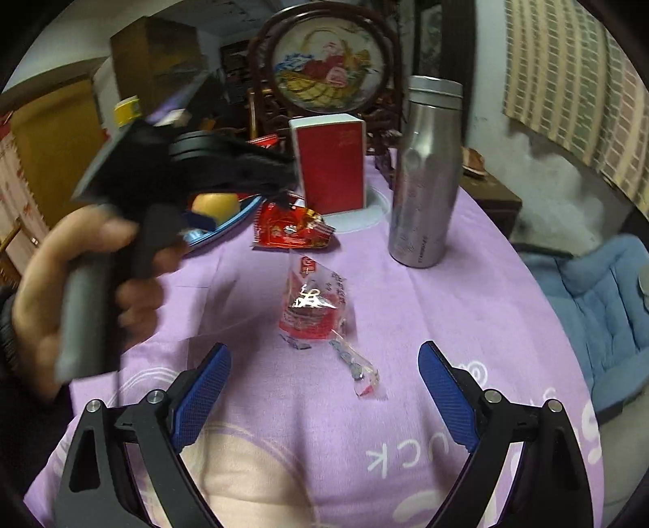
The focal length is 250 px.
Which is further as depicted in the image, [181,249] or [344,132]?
[344,132]

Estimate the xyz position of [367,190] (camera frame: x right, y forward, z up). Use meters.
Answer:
(0.077, 0.432, 0.157)

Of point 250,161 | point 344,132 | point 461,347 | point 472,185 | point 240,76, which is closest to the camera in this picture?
point 250,161

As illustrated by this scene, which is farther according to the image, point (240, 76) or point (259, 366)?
point (240, 76)

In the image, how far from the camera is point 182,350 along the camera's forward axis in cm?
22.7

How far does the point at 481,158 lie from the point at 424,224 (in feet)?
4.366

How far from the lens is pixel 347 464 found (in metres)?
0.149

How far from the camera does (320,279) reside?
0.702ft

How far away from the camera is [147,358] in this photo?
0.219m

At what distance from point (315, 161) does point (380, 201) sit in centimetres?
14.1

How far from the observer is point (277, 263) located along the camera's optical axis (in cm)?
31.0

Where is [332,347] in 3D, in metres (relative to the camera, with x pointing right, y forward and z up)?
(0.006, 0.224, -0.065)

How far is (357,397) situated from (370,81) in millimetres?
463

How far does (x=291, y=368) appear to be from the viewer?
8.31 inches

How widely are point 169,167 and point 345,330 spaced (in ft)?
0.653

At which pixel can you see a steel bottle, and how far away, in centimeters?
(426, 175), 21.1 centimeters

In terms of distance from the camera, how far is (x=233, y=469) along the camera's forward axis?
0.146 metres

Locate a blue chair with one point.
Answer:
(600, 301)

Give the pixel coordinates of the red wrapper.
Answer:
(289,232)

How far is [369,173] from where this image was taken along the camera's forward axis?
48.7 cm
